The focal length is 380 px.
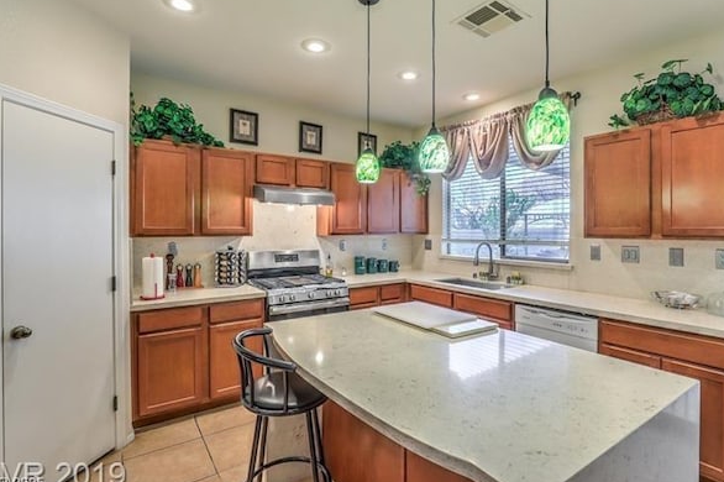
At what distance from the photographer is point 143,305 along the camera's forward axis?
276cm

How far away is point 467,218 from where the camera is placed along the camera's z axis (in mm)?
4393

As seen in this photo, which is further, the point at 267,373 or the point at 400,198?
the point at 400,198

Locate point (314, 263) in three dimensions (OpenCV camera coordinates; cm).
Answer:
(-53, 25, 426)

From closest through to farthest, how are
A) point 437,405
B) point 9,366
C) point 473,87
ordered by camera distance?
1. point 437,405
2. point 9,366
3. point 473,87

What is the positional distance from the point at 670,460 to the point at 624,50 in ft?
9.33

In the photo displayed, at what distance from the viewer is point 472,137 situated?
13.6 feet

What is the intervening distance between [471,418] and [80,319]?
241 centimetres

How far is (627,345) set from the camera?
7.92 ft

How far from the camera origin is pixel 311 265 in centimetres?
424

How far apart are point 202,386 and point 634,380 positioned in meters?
2.88

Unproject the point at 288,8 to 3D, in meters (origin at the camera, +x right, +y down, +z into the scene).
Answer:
(-0.45, -1.44, 2.31)

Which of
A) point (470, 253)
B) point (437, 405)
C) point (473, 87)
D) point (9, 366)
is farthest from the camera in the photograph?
point (470, 253)

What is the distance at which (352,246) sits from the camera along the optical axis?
4.61 metres

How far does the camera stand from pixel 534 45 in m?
2.72

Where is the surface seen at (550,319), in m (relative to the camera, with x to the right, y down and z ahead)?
(1.43, 0.59, 2.83)

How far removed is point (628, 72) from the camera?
293 centimetres

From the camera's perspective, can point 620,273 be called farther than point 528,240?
No

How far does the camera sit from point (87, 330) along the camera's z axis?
95.0 inches

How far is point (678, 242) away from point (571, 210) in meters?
0.85

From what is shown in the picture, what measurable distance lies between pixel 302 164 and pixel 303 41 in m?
1.33

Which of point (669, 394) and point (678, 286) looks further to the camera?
point (678, 286)

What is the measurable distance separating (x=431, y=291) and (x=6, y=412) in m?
3.20
